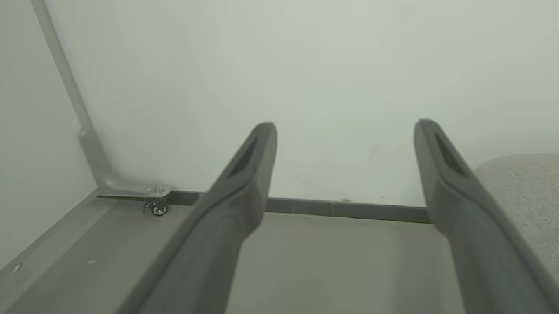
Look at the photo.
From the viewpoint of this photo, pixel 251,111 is 84.0 centimeters away.
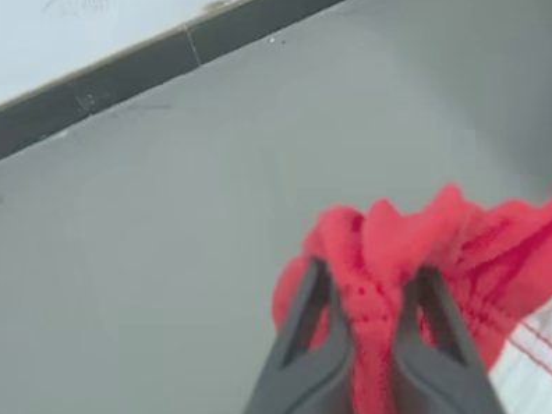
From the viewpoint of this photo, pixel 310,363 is 8.0 centimeters away.
